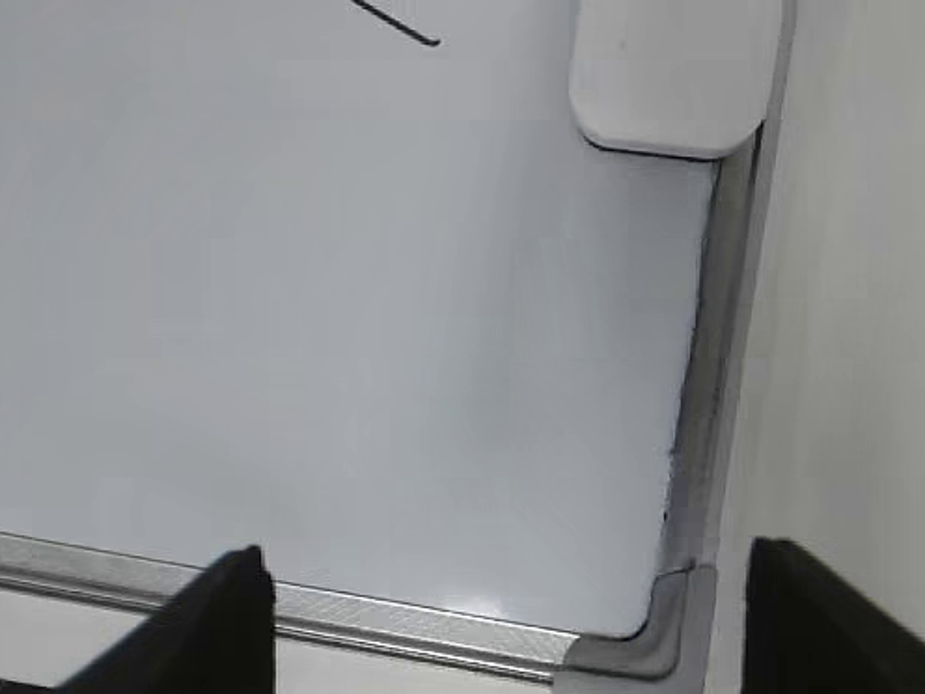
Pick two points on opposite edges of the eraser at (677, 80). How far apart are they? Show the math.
True size ≈ 6.5 cm
Endpoints: (569, 80), (771, 80)
Apparent size = 771 - 569 = 202 px
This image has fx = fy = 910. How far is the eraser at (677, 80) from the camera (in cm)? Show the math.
Distance from the camera = focal length · true size / apparent size = 910 · 6.5 / 202 = 29.3 cm
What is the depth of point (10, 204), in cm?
32.1
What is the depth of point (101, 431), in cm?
31.5
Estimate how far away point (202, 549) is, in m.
0.311
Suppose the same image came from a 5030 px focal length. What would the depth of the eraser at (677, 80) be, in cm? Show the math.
Distance from the camera = focal length · true size / apparent size = 5030 · 6.5 / 202 = 161.9 cm
